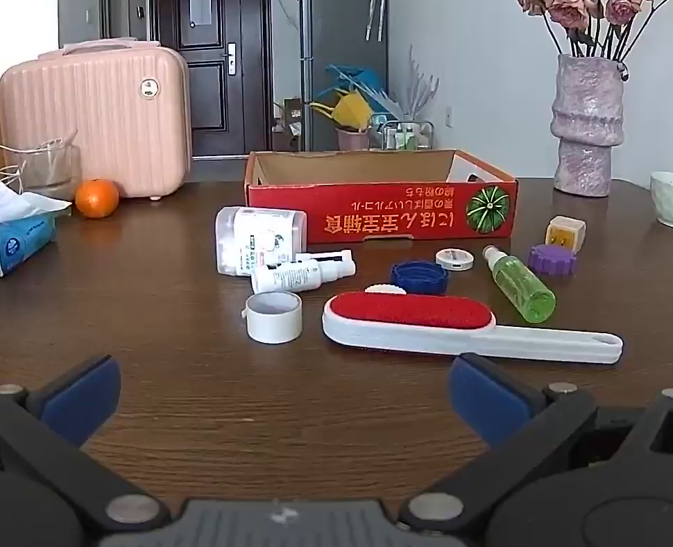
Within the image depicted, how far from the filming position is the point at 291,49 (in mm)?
4655

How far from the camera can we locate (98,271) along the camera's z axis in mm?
514

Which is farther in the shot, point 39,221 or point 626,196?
point 626,196

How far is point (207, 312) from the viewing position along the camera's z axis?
0.442 metres

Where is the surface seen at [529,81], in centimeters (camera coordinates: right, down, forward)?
(59.8, -56.6, 142.4)

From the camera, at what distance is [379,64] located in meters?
3.190

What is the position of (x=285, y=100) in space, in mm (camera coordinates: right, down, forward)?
(-476, -1659, 4781)

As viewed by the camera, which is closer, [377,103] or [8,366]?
[8,366]

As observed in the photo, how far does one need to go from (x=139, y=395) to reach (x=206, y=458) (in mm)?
80

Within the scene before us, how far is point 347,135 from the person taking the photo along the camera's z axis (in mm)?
3006

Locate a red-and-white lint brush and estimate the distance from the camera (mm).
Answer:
[463,325], 371 mm

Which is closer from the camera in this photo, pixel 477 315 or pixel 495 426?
pixel 495 426

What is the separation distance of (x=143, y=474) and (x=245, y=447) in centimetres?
6.1

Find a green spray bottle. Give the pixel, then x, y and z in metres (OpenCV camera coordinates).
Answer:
(519, 285), at (0.164, 0.013, 0.445)

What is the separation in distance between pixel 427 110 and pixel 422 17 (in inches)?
19.06

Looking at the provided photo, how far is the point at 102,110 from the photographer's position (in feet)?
2.262

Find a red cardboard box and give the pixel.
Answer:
(379, 212)

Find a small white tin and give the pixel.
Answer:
[454, 259]

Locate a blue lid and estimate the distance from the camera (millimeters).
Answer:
(418, 277), 487 millimeters

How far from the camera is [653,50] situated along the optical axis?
0.827 metres

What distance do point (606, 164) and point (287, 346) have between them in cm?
70.7

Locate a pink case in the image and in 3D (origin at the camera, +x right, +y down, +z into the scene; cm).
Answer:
(95, 118), at (-35.9, -22.9, 69.2)

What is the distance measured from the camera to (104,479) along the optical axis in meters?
0.064
